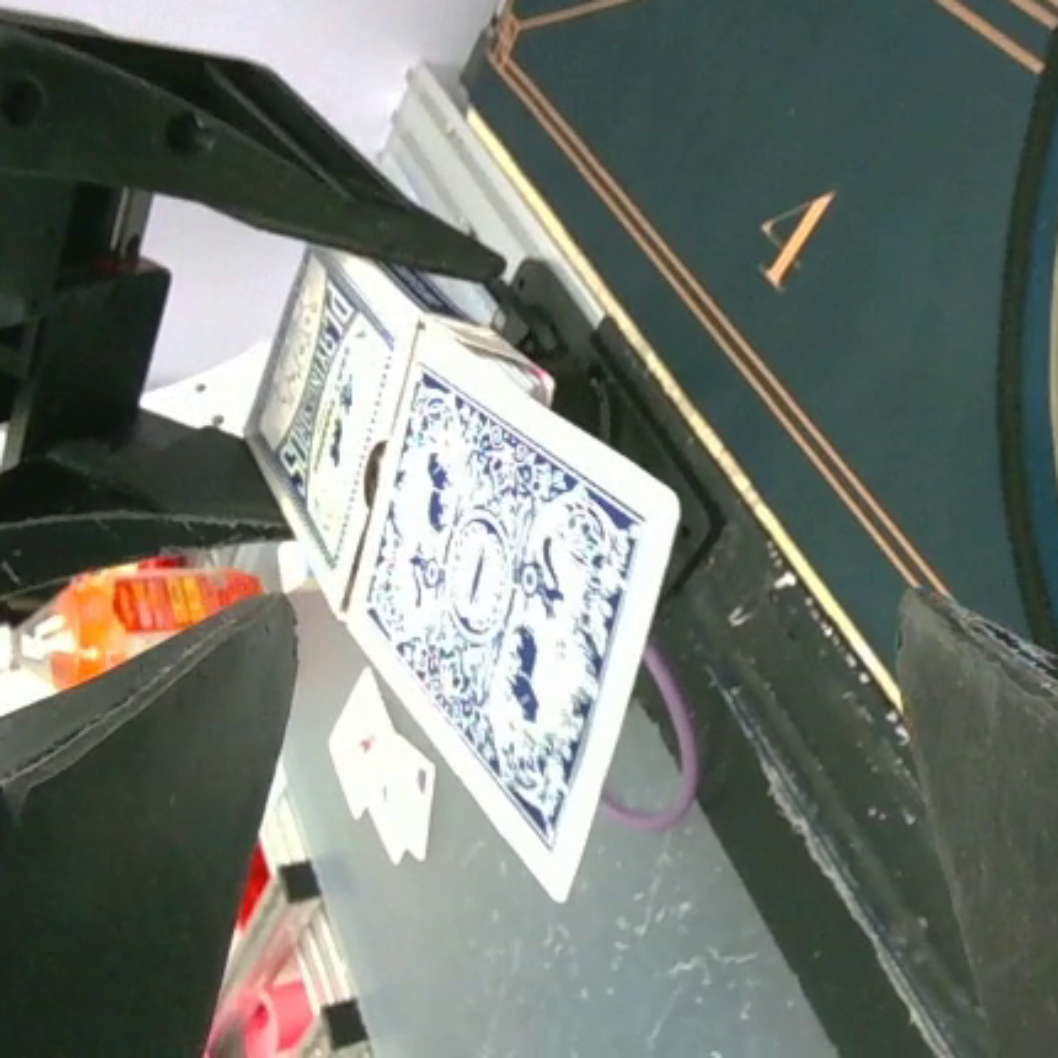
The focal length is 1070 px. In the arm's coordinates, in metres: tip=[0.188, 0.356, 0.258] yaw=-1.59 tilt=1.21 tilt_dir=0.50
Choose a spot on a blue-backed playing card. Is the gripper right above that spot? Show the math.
Blue-backed playing card: pixel (510, 579)
Going straight down, the gripper lands at: (600, 670)
Error right in the picture ≈ -0.022 m
Error up in the picture ≈ 0.014 m
Picture right, in the arm's axes = (cos(yaw), sin(yaw)) = (cos(-1.59), sin(-1.59)) = (-0.019, -1.000)
Picture up, in the arm's axes = (-sin(yaw), cos(yaw)) = (1.000, -0.019)
Move = error right × picture right + error up × picture up = -0.022 × (-0.019, -1.000) + 0.014 × (1.000, -0.019) = (0.014, 0.022) m
Target = tip + move = (0.188, 0.356) + (0.014, 0.022) = (0.202, 0.378) m
Length of the move = √(0.014² + 0.022²) = 0.026 m
Lined up (within 0.02 m)? 0.026 ≥ 0.02, so no
